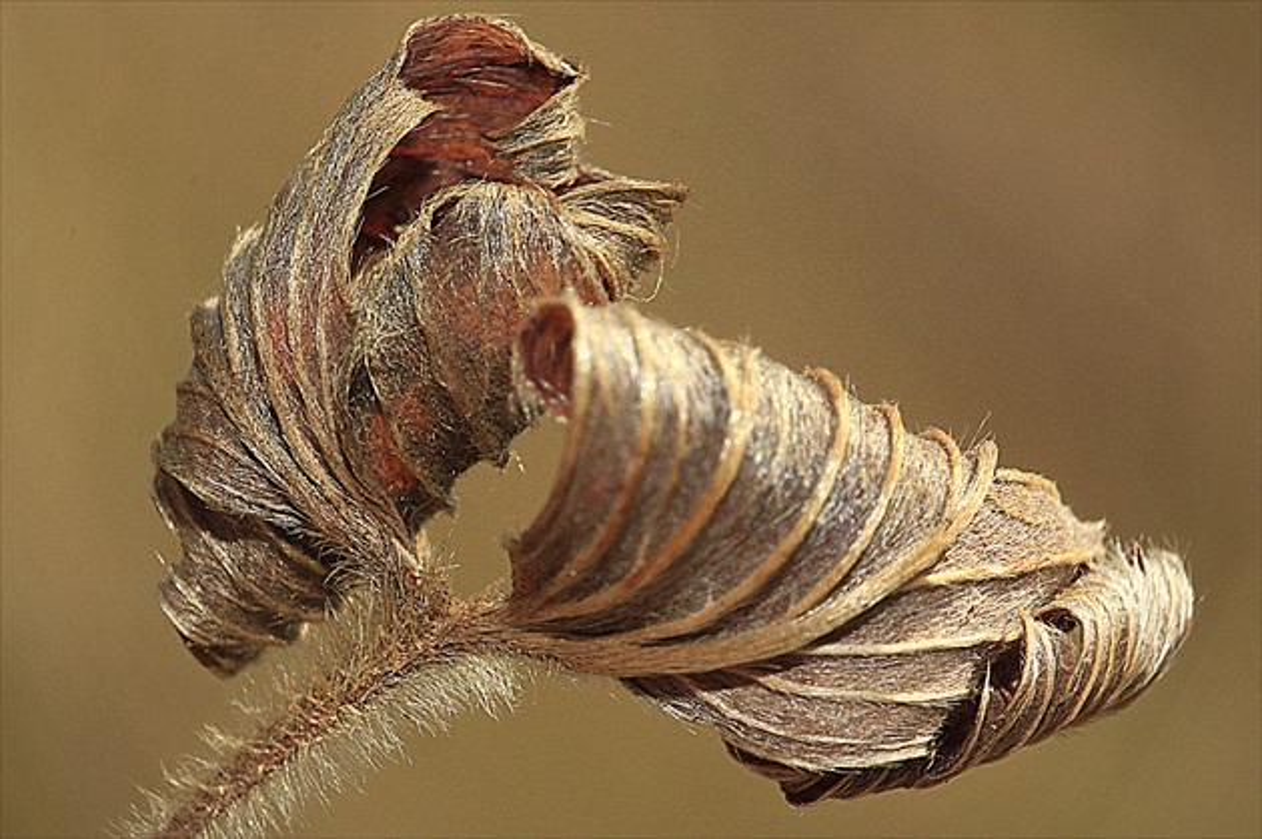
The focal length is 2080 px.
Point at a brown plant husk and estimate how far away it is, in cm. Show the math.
Position in the image: (818, 563)
Edge pixels: (523, 389), (1136, 689)
Size in pixels = sqrt((1136 - 523)**2 + (689 - 389)**2) = 682 px
Real size ~ 2.9 cm
Depth = focal length * real size / size in pixels = 2080 * 2.9 / 682 = 8.8 cm
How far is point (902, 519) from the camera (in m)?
0.088
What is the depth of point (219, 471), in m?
0.097
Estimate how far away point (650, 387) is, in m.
0.079
